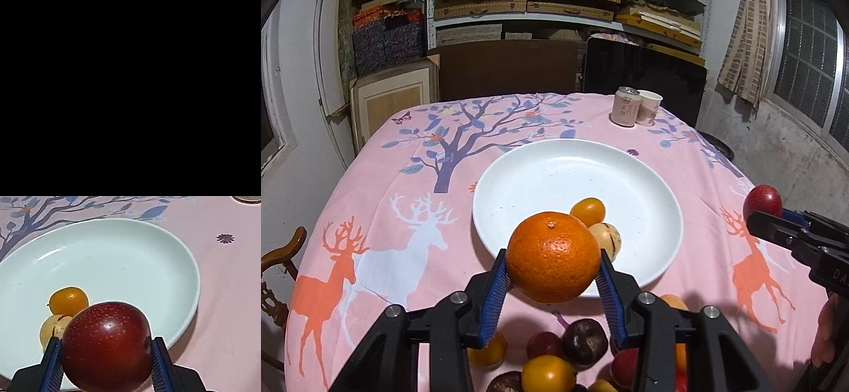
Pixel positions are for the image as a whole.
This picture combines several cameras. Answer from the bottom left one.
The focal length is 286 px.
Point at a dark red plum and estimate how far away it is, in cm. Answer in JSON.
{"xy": [107, 348], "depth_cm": 10.1}
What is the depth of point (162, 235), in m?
0.348
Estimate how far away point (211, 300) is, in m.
0.298
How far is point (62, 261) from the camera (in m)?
0.388
